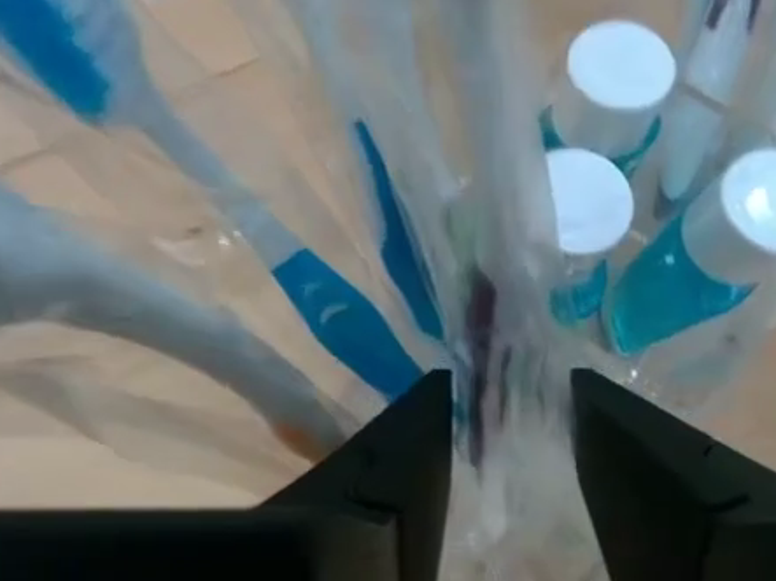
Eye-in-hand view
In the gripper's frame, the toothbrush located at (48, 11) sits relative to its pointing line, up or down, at 85 mm up.
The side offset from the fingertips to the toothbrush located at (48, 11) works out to 182 mm left.
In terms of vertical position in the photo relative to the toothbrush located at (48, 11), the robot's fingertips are further down.
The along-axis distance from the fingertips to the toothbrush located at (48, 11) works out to 165 mm.
